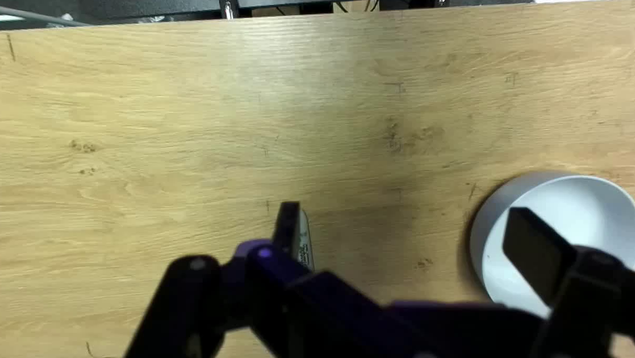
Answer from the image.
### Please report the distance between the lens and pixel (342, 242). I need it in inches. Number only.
18.1

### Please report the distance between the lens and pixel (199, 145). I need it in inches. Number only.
16.5

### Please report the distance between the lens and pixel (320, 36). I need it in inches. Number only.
15.6

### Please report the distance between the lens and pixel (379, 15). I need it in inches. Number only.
15.5

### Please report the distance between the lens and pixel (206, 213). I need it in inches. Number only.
17.3

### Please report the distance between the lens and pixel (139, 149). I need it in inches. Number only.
16.4

